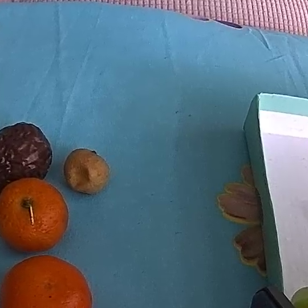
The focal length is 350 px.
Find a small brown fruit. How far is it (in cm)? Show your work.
Position in the image: (86, 170)
Edges: (63, 168), (109, 175)
Size in pixels = √((109 − 63)² + (175 − 168)²) = 47 px
Actual size ≈ 2.5 cm
Depth = focal length × actual size / size in pixels = 350 × 2.5 / 47 = 18.6 cm
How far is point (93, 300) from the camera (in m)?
0.155
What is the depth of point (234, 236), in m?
0.174
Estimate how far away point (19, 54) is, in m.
0.259
